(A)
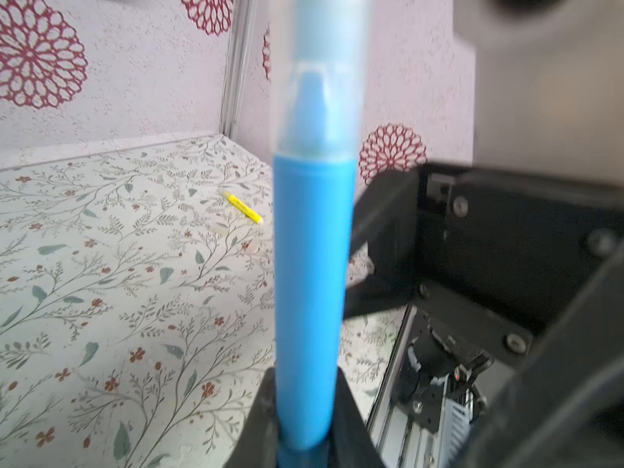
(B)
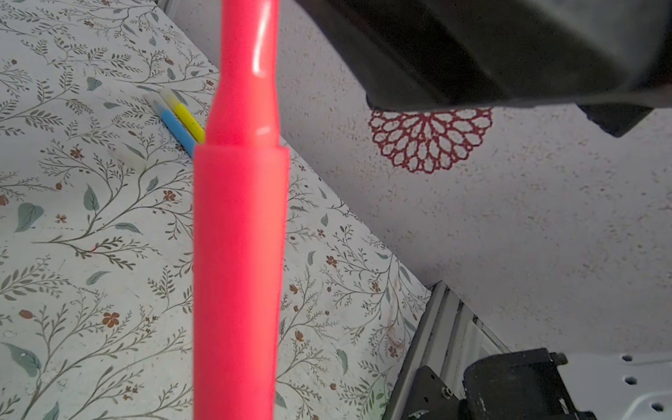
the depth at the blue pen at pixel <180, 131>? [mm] It's roughly 459 mm from the lens.
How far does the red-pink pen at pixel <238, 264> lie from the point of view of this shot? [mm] 55 mm from the camera.
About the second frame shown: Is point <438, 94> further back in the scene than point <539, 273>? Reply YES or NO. NO.
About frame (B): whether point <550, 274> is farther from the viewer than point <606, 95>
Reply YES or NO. YES.
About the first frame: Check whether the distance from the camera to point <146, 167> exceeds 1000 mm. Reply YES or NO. NO.
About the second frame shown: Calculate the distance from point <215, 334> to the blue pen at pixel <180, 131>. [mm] Around 458 mm.
